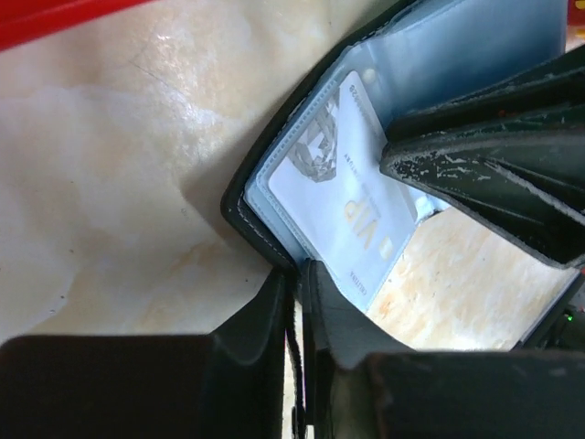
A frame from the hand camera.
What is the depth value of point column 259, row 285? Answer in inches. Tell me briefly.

From where the picture was taken, point column 259, row 285 is about 6.0 in away.

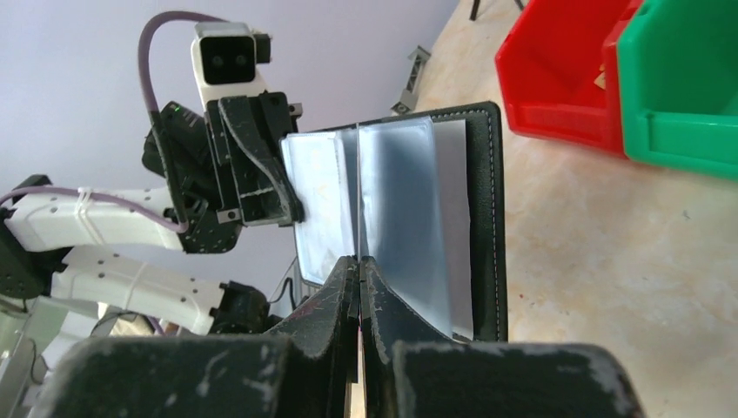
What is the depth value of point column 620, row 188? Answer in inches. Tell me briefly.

From where the picture was taken, point column 620, row 188 is about 9.6 in away.

